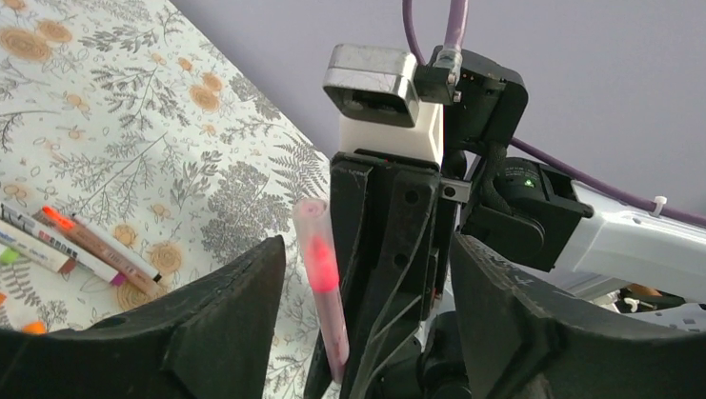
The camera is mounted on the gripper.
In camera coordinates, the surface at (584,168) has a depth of 23.9 inches.
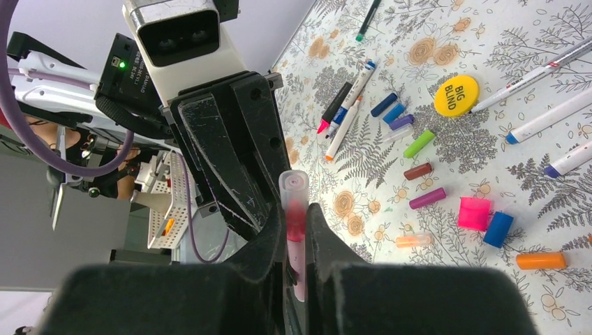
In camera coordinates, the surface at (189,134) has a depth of 7.0 inches.
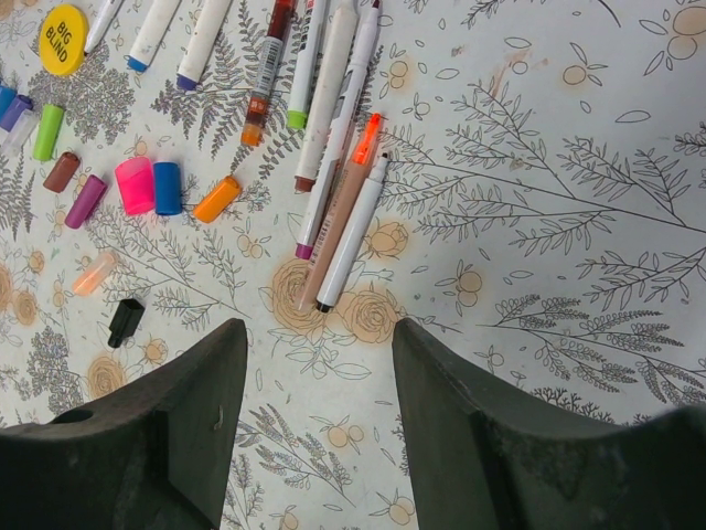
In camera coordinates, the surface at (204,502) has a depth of 3.8 inches.
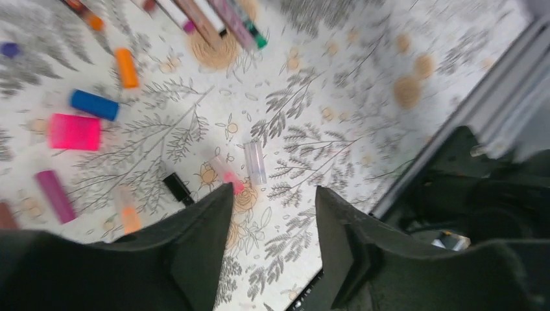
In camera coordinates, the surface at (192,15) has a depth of 9.4 inches.
